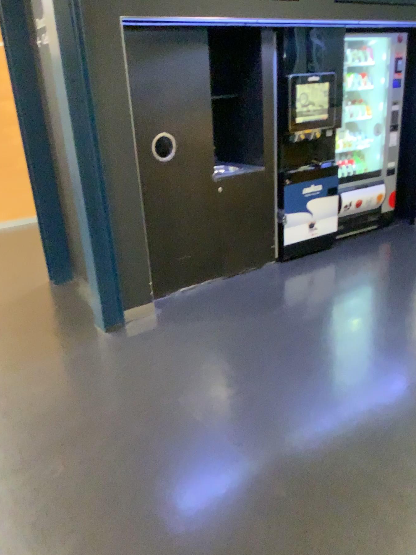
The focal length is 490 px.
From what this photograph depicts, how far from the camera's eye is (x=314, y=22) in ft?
11.4

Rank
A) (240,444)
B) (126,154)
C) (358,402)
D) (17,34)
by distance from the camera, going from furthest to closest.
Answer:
(17,34), (126,154), (358,402), (240,444)

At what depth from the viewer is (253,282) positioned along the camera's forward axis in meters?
3.91

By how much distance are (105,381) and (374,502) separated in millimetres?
1500

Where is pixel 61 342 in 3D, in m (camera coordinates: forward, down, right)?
(3.17, 0.42, -0.95)

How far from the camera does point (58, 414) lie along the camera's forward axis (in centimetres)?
243

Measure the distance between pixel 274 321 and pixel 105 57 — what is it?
1.92m

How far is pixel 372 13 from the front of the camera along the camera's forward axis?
3.76 meters

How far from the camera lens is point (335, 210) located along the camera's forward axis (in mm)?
4594

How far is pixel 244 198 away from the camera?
394 centimetres

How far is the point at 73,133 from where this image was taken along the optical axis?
2.80 metres

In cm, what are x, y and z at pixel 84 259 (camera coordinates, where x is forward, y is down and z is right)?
(320, -12, -81)

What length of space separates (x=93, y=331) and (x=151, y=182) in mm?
1105

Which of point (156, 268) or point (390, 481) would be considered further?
point (156, 268)

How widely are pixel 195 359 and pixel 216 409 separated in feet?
1.70

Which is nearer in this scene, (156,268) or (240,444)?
(240,444)

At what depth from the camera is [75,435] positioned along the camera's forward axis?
2.27m

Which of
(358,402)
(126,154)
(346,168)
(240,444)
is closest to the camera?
(240,444)

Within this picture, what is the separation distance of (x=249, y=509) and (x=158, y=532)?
339mm

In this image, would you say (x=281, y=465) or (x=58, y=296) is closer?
(x=281, y=465)

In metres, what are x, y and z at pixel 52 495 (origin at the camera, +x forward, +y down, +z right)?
(1.94, 0.86, -0.62)

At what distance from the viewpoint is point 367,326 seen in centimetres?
311

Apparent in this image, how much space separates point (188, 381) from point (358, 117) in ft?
11.2
